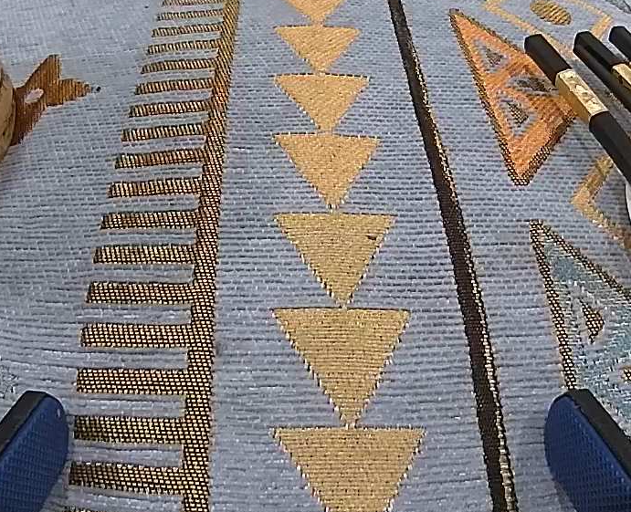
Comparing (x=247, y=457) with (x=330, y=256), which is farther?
(x=330, y=256)

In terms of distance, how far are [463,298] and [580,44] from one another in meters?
0.120

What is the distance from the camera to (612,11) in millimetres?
213

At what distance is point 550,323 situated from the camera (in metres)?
0.129

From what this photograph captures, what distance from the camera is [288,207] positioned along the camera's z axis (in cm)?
14.7

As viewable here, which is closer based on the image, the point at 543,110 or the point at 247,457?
the point at 247,457

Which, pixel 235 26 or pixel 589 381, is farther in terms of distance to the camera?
pixel 235 26

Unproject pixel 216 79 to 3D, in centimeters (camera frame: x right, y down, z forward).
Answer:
(-3.2, -5.8, 17.7)

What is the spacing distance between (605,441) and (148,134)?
14.6 centimetres

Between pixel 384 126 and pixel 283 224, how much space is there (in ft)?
0.156

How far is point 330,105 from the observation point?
0.170 meters

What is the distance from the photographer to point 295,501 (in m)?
0.105

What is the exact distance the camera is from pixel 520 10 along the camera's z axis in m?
0.208

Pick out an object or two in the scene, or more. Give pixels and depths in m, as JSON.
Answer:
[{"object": "blue patterned cloth", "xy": [342, 231], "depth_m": 0.143}]

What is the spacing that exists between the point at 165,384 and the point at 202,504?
0.093 feet

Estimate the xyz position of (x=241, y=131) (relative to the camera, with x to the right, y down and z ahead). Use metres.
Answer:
(-0.022, -0.037, 0.163)

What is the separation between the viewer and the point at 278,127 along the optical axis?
16.5 centimetres

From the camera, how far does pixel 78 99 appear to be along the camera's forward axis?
17.3 cm
